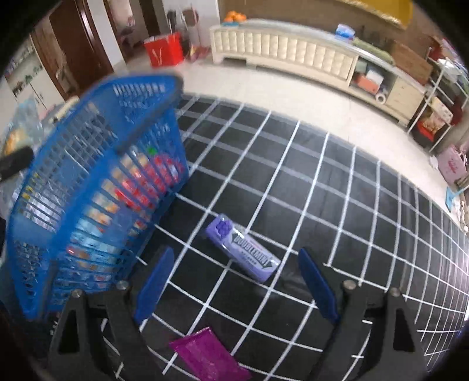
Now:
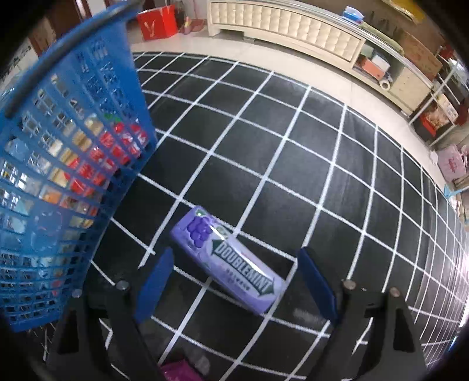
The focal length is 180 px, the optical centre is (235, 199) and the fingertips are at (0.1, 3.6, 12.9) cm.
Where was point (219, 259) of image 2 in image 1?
[236, 245]
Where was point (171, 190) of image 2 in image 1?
[201, 205]
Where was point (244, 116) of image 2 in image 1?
[249, 152]
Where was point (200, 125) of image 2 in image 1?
[218, 159]
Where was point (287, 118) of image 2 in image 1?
[280, 151]
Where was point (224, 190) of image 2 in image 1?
[238, 204]
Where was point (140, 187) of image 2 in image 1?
[178, 203]
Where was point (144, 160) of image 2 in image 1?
[180, 184]
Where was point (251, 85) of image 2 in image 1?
[254, 124]
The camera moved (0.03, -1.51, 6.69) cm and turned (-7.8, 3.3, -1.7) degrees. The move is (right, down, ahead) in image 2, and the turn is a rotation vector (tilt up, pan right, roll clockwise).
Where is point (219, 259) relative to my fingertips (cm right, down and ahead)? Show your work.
In image 1: (236, 245)
Lens distortion: small
With the camera's turn undone = (236, 245) rotated by (7.8, -3.3, 1.7) degrees = (225, 220)
Parallax in y = 220 - 259 = -39 px
Pixels from centre = 220 - 199 = 21 px
Depth = (focal length × move down - pixels from centre × move ahead) / parallax = (180 × (-1.51) - 21 × 6.69) / (-39) = (-271.8 - 140.49) / (-39) = -412.29 / (-39) = 10.6 cm
Right of the camera ≈ -0.9 cm
Down from the camera ≈ 3.7 cm
Offset = (right, down, depth) - fingertips = (-0.9, 3.7, 10.6) - (0.1, 3.6, 12.9) = (-1.0, 0.1, -2.3) cm
Is that point where the fingertips would close? yes
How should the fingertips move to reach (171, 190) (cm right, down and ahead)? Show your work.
In image 1: (201, 205)
Lens distortion: too large to triangulate
Depth ≈ 13.6 cm
Right of the camera ≈ -5.1 cm
Down from the camera ≈ -0.7 cm
Offset = (right, down, depth) - fingertips = (-5.1, -0.7, 13.6) - (0.1, 3.6, 12.9) = (-5.2, -4.3, 0.7) cm
Is that point where the fingertips would close? no
